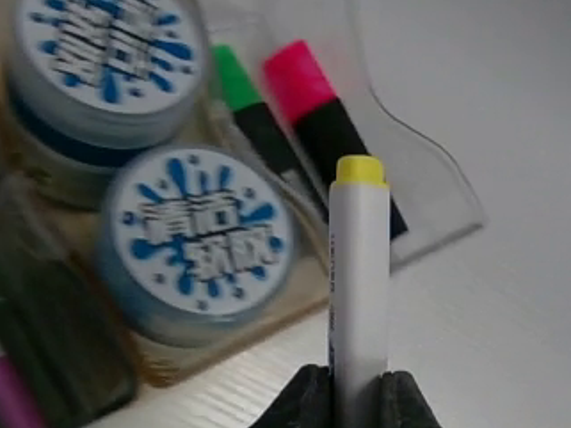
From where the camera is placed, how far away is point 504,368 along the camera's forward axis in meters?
0.349

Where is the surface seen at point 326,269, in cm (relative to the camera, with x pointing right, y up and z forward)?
(1.5, -2.1, 25.8)

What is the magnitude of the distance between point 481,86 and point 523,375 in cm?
18.2

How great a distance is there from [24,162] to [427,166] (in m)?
0.210

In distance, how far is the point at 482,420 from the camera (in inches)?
12.98

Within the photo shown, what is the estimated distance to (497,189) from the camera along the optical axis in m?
0.399

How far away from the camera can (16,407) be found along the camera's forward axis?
248mm

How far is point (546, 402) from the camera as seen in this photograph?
1.148 ft

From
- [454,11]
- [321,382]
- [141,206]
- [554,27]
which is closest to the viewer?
[321,382]

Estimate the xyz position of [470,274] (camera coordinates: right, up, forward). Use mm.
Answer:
(99, -32, 365)

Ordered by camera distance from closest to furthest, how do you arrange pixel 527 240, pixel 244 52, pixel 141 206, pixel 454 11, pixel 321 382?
pixel 321 382
pixel 141 206
pixel 244 52
pixel 527 240
pixel 454 11

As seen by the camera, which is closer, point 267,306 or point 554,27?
point 267,306

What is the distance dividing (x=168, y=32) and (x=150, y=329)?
0.104 m

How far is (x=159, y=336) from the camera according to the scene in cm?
23.5

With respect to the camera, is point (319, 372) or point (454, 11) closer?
point (319, 372)

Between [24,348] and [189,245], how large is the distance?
0.272 feet

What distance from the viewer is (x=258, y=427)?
0.104 m

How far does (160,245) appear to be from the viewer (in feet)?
0.742

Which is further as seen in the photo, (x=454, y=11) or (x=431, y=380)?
(x=454, y=11)

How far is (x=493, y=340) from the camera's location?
1.159 ft

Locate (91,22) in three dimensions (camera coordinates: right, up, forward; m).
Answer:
(-0.062, 0.062, 0.249)

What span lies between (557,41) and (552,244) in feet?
0.533

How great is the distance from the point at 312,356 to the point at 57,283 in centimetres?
11.6
